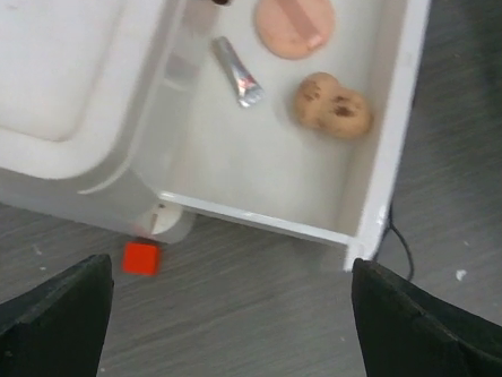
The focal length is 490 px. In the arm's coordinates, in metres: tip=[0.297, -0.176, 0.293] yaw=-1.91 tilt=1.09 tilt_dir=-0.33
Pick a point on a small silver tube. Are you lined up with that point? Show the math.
Small silver tube: at (239, 71)
Spot straight below the gripper: (236, 298)
Offset right in the picture ≈ 0.002 m
Offset up in the picture ≈ 0.158 m
Picture right, in the arm's axes = (cos(yaw), sin(yaw)) = (cos(-1.91), sin(-1.91)) = (-0.333, -0.943)
Picture up, in the arm's axes = (-sin(yaw), cos(yaw)) = (0.943, -0.333)
Move = offset right × picture right + offset up × picture up = 0.002 × (-0.333, -0.943) + 0.158 × (0.943, -0.333) = (0.148, -0.054) m
New position = tip + move = (0.297, -0.176) + (0.148, -0.054) = (0.445, -0.230) m
Distance to move = √(0.148² + (-0.054)²) = 0.158 m
Lined up (within 0.02 m)? 0.158 ≥ 0.02, so no
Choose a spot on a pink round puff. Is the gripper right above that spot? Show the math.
Pink round puff: at (293, 20)
Spot straight below the gripper: (236, 298)
Offset right in the picture ≈ 0.041 m
Offset up in the picture ≈ 0.196 m
Picture right, in the arm's axes = (cos(yaw), sin(yaw)) = (cos(-1.91), sin(-1.91)) = (-0.333, -0.943)
Picture up, in the arm's axes = (-sin(yaw), cos(yaw)) = (0.943, -0.333)
Move = offset right × picture right + offset up × picture up = 0.041 × (-0.333, -0.943) + 0.196 × (0.943, -0.333) = (0.171, -0.104) m
New position = tip + move = (0.297, -0.176) + (0.171, -0.104) = (0.468, -0.280) m
Distance to move = √(0.171² + (-0.104)²) = 0.200 m
Lined up (within 0.02 m)? 0.200 ≥ 0.02, so no
